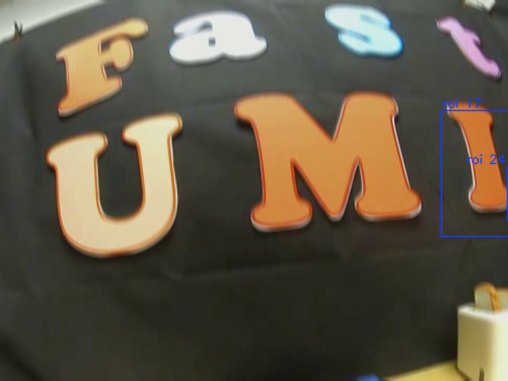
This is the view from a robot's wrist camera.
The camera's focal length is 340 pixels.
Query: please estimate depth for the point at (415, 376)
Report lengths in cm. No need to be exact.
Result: About 67 cm.
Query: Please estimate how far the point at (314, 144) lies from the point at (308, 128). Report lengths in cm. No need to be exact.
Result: 5 cm or so.
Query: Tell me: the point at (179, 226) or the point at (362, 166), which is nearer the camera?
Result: It's the point at (179, 226).
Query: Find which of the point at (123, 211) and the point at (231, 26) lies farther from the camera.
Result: The point at (231, 26) sits farther back.
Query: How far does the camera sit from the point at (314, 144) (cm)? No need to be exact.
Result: Its depth is about 78 cm.
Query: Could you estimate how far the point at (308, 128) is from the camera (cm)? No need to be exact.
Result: I'd say 79 cm.
